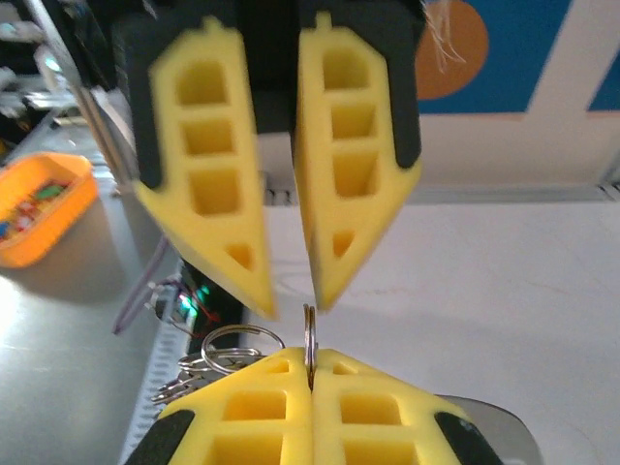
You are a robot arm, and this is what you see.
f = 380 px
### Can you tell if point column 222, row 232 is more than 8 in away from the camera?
no

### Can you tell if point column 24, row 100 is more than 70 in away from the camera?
no

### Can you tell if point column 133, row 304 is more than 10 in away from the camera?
yes

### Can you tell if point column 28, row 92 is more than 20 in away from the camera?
yes

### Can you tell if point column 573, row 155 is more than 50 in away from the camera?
no

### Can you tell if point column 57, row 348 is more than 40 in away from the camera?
no

